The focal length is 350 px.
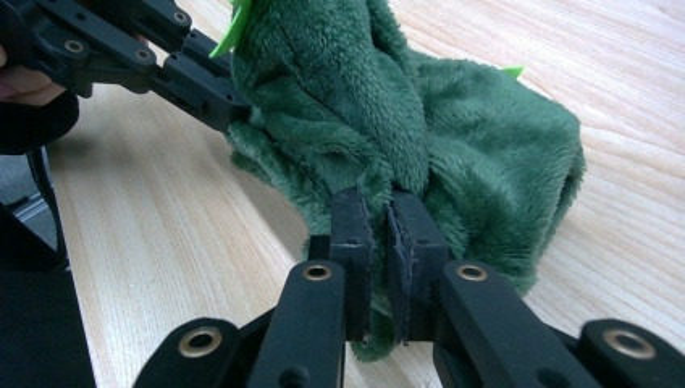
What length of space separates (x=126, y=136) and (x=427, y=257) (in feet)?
0.809

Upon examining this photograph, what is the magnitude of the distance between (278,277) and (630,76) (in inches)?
8.33

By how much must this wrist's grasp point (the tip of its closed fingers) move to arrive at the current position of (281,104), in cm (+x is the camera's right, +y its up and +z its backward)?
(-2.9, 3.6, -0.5)

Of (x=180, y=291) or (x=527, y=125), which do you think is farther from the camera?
(x=180, y=291)

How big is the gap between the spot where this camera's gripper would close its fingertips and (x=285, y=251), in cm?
7.0

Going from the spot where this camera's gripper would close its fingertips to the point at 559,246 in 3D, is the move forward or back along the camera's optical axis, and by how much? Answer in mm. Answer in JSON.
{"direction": "forward", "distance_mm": 32}

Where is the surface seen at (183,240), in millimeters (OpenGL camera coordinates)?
(-83, -24, -184)

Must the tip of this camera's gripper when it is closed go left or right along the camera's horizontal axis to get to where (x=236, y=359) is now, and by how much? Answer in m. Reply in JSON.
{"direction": "left", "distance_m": 0.024}

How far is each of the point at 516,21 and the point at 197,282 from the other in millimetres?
251

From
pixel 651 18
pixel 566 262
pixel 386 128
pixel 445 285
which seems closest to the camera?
pixel 445 285

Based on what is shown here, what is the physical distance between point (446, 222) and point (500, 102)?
44mm

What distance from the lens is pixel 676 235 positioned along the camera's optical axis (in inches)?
5.44

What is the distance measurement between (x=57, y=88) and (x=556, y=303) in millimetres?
255

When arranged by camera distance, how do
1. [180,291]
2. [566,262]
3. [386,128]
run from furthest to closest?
1. [180,291]
2. [566,262]
3. [386,128]

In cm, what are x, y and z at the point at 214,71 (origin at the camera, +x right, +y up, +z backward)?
(-6.1, 5.8, -16.8)

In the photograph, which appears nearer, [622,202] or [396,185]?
[396,185]

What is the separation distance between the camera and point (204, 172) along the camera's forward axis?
0.210 m

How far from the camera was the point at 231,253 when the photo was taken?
0.173 meters

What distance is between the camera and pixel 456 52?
22.6 centimetres

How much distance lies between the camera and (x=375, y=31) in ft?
0.351

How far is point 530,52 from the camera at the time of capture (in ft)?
0.697

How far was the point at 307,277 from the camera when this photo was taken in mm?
67

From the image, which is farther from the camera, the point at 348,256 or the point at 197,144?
the point at 197,144

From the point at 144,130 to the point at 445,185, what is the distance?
22.5 cm

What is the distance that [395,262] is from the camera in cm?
8.2

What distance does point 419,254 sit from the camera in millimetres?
73

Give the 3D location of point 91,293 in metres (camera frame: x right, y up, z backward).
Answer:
(-0.127, -0.050, -0.176)
